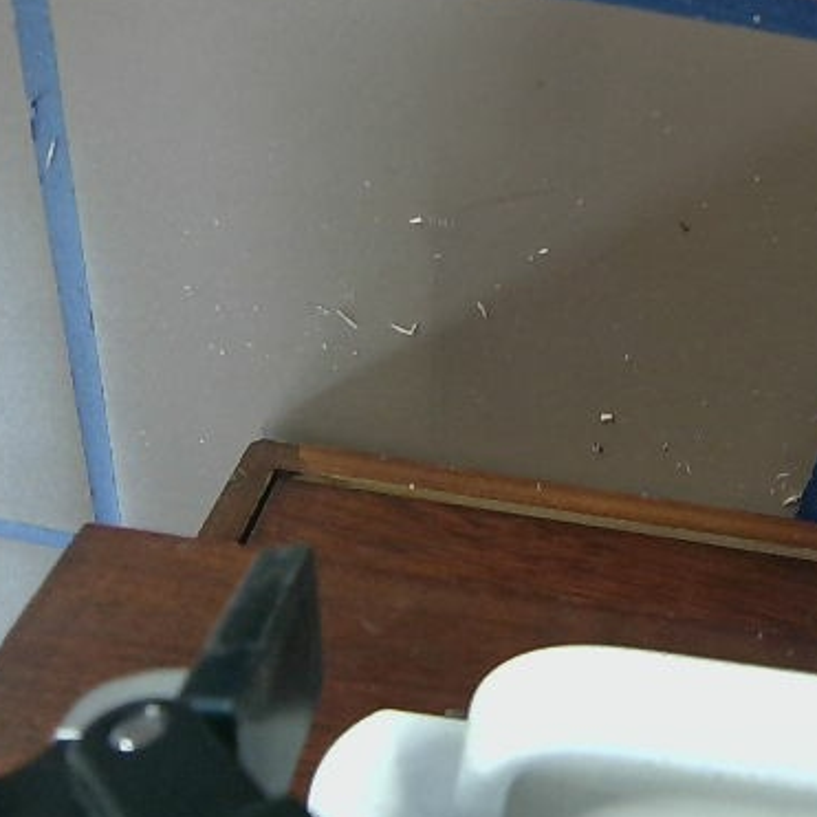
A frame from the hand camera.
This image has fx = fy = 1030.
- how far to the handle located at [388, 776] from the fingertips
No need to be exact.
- 0.07 metres
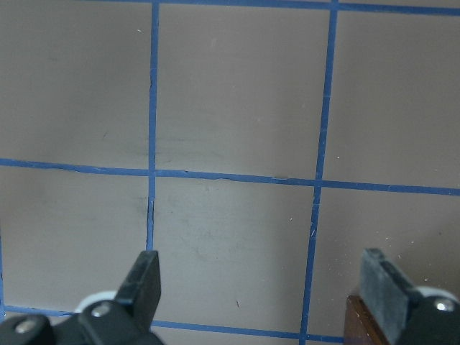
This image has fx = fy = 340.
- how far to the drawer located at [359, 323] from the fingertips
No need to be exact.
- 0.35 metres
